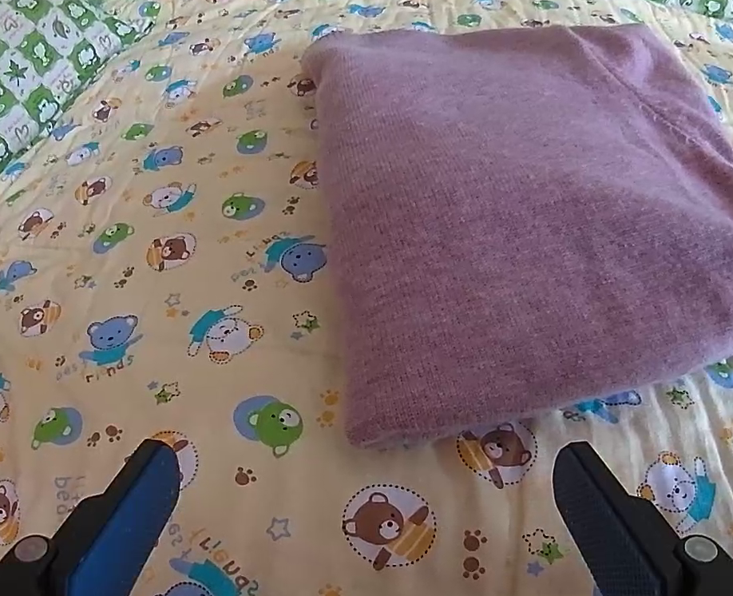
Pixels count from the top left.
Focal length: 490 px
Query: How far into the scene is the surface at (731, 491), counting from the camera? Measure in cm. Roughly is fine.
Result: Roughly 15 cm.
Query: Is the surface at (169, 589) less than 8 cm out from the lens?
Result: No.
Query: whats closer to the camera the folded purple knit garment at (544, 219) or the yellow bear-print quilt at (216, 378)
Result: The folded purple knit garment.
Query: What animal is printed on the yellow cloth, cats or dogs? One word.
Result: Bears
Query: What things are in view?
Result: A folded purple knit item, a yellow bear-print cloth, a green and white patterned cloth, and two gripper fingers.
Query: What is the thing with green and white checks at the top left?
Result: It is a piece of patterned fabric, possibly a pillow or another part of the bedding.
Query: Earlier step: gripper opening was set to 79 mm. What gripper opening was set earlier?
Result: 79 mm
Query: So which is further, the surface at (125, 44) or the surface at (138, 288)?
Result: The surface at (125, 44).
